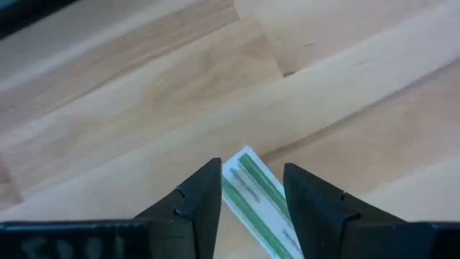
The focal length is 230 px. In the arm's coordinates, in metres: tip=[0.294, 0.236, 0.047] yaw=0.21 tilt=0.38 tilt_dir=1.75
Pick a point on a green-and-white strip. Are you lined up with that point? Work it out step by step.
Green-and-white strip: pixel (253, 196)
Where the gripper would land: (247, 163)
Gap right in the picture ≈ 0.004 m
Gap up in the picture ≈ -0.021 m
Picture right, in the arm's axes = (cos(yaw), sin(yaw)) = (cos(0.21), sin(0.21)) = (0.978, 0.208)
Picture up, in the arm's axes = (-sin(yaw), cos(yaw)) = (-0.208, 0.978)
Move = gap right * picture right + gap up * picture up = 0.004 * (0.978, 0.208) + (-0.021) * (-0.208, 0.978) = (0.008, -0.020) m
Target = tip + move = (0.294, 0.236) + (0.008, -0.020) = (0.302, 0.216) m
Distance to move = sqrt(0.008^2 + (-0.020)^2) = 0.022 m
Lined up (within 0.02 m)? 0.022 >= 0.02, so no
